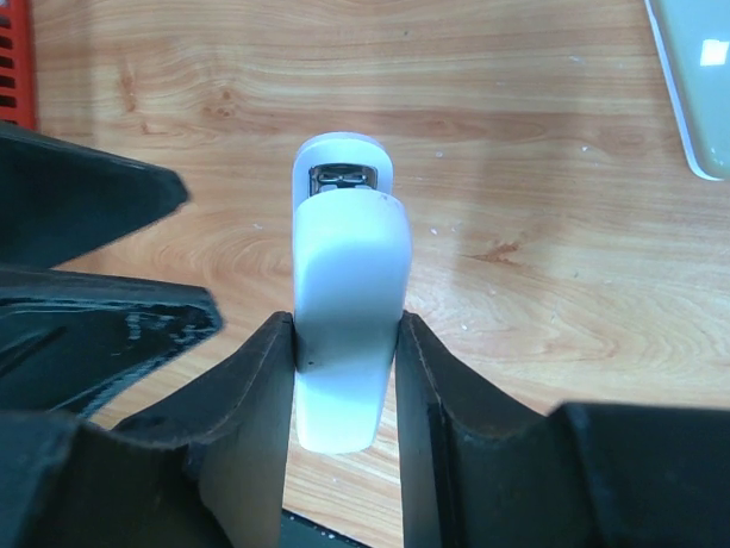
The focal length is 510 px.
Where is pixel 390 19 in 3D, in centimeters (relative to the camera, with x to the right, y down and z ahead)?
(1.3, -13.3, 26.5)

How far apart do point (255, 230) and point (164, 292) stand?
217 mm

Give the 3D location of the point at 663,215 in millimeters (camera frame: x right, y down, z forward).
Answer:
(131, -26, 229)

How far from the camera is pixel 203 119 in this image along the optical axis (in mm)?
331

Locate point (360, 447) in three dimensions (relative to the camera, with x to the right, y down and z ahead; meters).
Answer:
(-0.002, 0.058, 0.173)

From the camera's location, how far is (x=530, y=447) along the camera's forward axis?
43 millimetres

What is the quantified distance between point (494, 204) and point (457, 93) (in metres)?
0.059

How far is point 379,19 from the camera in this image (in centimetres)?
26.7

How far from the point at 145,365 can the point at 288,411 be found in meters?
0.039

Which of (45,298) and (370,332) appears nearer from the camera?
(45,298)

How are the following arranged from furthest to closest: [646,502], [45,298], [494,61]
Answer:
1. [494,61]
2. [45,298]
3. [646,502]

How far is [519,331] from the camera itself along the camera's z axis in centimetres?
26.6

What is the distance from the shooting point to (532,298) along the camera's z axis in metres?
0.260

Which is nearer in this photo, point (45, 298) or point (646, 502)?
point (646, 502)

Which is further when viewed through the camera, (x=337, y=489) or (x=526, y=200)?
(x=337, y=489)

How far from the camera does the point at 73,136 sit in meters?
0.390

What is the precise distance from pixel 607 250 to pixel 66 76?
0.398m

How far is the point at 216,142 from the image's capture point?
1.080ft

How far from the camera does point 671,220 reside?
22.8cm

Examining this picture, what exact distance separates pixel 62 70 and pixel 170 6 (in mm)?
123

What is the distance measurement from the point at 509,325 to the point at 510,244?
0.139ft

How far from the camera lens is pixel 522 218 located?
255 millimetres

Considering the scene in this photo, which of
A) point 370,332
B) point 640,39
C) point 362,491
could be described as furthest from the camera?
point 362,491
